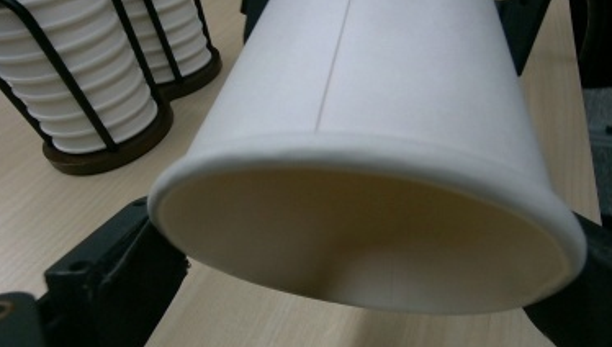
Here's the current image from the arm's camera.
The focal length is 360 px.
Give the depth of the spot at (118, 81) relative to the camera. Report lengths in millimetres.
~257 millimetres.
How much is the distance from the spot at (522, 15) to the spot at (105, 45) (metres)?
~0.245 metres.
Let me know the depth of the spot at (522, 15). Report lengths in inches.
~4.9 inches.
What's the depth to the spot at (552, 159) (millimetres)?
~222 millimetres.
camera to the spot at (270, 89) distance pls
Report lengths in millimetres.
~60 millimetres.
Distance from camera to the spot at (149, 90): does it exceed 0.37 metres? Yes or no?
No.
